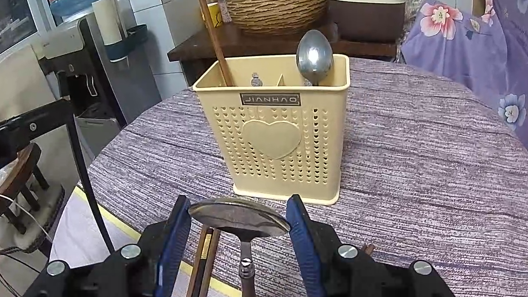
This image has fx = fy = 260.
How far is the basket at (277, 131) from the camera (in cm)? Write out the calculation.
Real size ~ 13.1 cm
Opposite edges: (206, 117), (343, 130)
Size in pixels = sqrt((343 - 206)**2 + (130 - 117)**2) = 138 px
Depth = focal length * real size / size in pixels = 260 * 13.1 / 138 = 24.7 cm
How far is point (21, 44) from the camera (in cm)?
78.3
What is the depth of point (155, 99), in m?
1.154
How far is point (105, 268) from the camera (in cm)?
6.3
